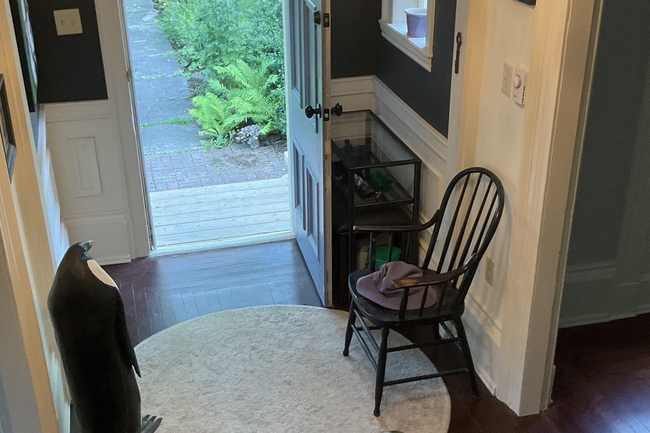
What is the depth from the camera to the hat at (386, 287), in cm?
351.7
